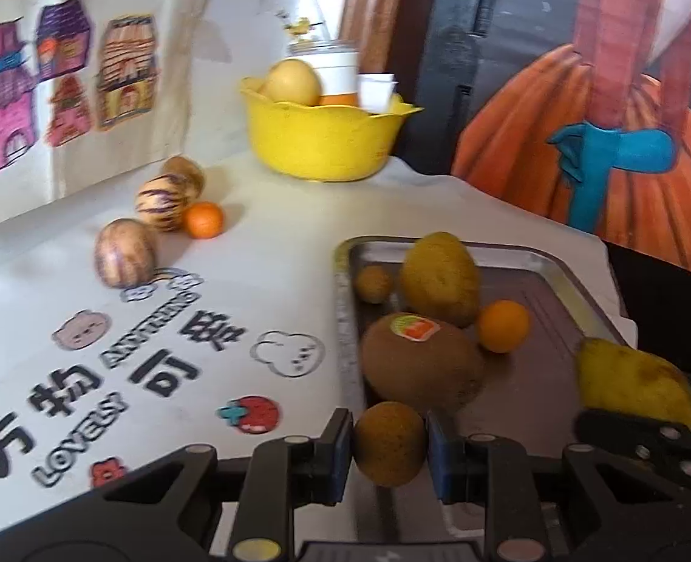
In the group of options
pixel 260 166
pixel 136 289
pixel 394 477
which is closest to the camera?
pixel 394 477

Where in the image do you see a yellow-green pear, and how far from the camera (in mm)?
[439, 279], 278 mm

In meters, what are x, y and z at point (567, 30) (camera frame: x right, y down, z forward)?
(0.378, -0.455, 0.638)

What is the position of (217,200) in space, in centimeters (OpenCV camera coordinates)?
(-12.9, -8.2, 43.6)

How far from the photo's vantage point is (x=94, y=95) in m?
0.319

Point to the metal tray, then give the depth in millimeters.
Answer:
[556, 268], 366 millimeters

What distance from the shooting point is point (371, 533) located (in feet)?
0.502

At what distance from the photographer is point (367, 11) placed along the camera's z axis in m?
0.534

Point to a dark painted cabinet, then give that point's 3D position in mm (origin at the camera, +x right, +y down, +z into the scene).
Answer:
(597, 72), at (441, -386, 655)

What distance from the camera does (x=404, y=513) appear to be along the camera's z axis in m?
0.175

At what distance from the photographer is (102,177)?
0.364 metres

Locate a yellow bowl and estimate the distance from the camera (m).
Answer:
(318, 145), 0.465 m

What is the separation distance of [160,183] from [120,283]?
0.106 metres

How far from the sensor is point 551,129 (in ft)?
2.404

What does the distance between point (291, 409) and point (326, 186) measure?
1.093 ft

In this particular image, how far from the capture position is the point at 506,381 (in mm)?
257

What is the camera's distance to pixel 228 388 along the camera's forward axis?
0.228m

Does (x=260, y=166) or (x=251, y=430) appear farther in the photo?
(x=260, y=166)

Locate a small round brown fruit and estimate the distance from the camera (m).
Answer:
(389,440), 0.127 m

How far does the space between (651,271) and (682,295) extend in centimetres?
10.6

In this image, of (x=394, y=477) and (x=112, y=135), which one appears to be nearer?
(x=394, y=477)

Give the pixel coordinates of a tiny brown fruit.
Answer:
[374,283]

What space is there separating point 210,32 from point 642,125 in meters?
0.735
